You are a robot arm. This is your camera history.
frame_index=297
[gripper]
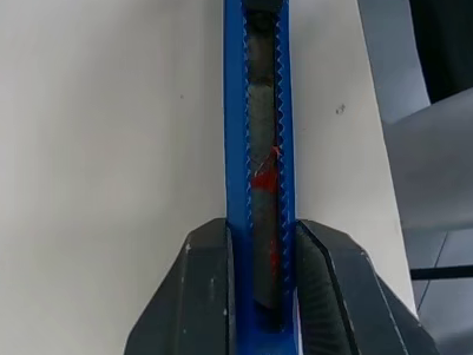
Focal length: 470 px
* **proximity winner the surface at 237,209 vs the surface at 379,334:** the surface at 379,334
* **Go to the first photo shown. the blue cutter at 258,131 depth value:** 101 mm
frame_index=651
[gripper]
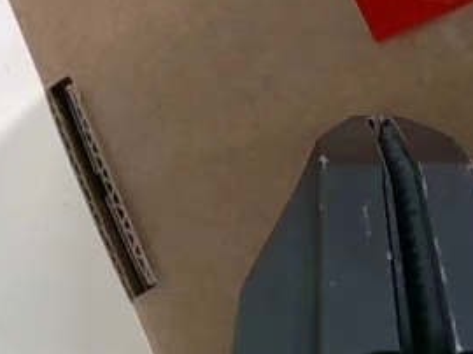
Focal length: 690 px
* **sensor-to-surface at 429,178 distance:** 75 mm
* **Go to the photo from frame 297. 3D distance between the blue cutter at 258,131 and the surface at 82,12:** 51 mm
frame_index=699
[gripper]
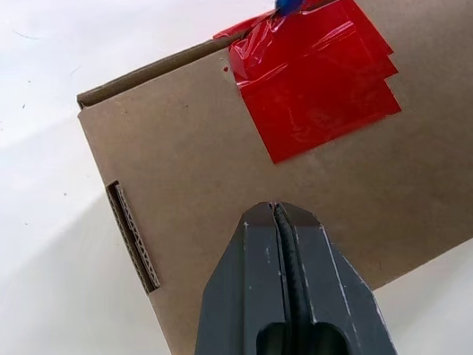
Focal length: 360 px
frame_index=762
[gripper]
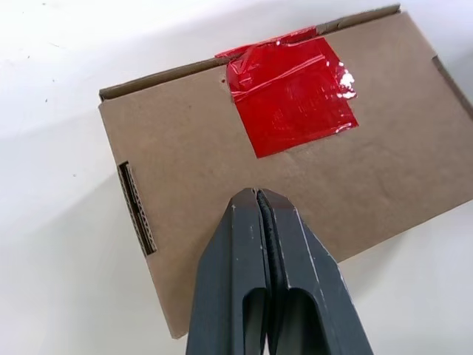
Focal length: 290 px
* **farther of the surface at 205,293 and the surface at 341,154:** the surface at 341,154
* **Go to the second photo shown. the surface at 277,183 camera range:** 103 mm
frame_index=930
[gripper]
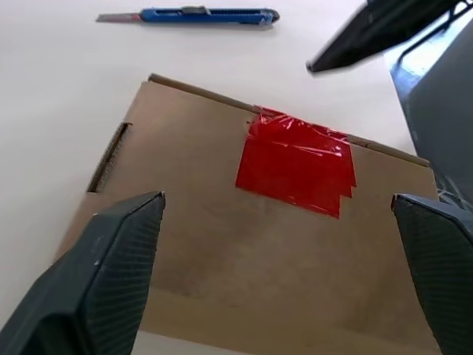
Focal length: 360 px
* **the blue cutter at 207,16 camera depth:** 278 mm
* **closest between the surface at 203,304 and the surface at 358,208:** the surface at 203,304
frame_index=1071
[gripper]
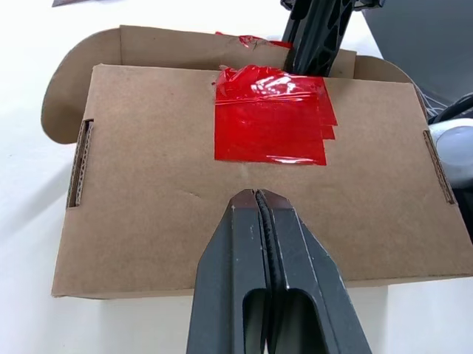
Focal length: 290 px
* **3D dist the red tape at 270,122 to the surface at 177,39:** 65 mm
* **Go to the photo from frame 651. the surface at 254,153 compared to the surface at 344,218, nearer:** the surface at 344,218
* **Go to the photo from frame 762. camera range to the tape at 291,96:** 116 mm
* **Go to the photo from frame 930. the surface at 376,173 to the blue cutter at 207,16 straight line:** 194 mm
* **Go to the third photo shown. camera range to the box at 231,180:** 106 mm
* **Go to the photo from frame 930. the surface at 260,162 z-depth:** 144 mm
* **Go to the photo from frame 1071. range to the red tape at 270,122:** 125 mm
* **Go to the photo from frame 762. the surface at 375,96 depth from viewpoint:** 118 mm
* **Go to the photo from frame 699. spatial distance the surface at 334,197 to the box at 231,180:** 31 mm
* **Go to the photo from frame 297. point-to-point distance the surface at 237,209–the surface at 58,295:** 42 mm
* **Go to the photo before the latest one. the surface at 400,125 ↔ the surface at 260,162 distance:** 170 mm
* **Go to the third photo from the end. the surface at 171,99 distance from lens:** 112 mm
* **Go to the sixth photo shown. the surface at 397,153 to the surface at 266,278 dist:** 97 mm
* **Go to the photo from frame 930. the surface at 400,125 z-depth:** 265 mm
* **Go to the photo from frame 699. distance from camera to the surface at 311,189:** 104 mm
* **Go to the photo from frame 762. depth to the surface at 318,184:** 106 mm
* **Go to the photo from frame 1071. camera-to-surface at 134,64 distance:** 147 mm
